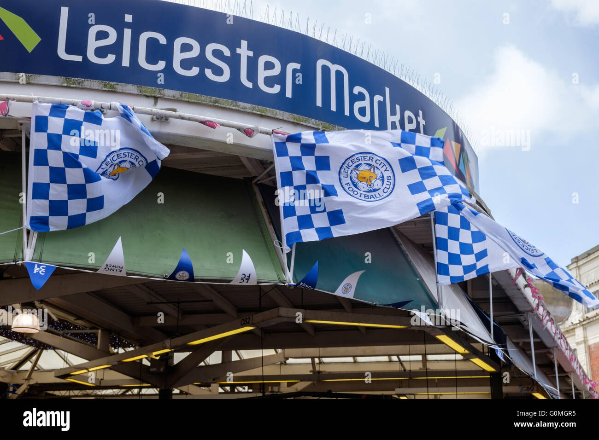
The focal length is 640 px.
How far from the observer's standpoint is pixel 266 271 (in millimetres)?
9227

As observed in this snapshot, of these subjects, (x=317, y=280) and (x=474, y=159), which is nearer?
(x=317, y=280)

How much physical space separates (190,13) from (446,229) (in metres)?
5.08

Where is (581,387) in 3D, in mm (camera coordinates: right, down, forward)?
(10432, 6201, 23812)

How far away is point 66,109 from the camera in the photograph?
8133 mm

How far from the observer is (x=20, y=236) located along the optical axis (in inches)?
326

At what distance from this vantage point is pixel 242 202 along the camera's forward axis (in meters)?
10.1

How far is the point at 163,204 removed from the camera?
9453 mm

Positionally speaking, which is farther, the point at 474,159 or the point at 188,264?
the point at 474,159

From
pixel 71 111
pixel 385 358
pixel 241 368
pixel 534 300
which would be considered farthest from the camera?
pixel 385 358

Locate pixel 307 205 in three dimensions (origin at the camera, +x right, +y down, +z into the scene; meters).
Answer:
(0.10, -0.20, 8.77)

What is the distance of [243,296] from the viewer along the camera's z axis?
1452 cm

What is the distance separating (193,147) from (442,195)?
355 centimetres

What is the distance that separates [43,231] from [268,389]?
59.0ft

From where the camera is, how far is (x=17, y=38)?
8609 mm

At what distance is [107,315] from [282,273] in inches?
299

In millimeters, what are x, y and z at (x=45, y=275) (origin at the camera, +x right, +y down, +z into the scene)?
(-3080, 669, 7809)

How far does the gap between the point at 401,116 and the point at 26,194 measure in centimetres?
623

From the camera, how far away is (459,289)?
42.8 ft

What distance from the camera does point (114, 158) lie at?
8.24m

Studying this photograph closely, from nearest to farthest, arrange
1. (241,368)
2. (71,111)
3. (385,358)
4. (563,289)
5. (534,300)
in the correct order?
1. (71,111)
2. (563,289)
3. (534,300)
4. (241,368)
5. (385,358)

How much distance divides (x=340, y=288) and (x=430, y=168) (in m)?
2.26

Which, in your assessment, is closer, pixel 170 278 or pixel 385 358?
pixel 170 278
